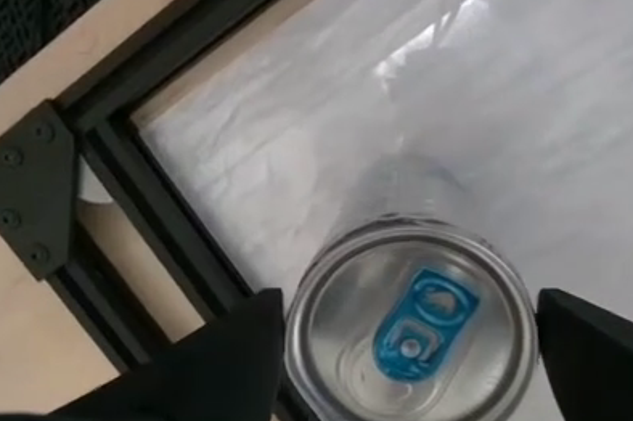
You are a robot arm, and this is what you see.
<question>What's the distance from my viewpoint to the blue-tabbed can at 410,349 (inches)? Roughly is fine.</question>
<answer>4 inches</answer>
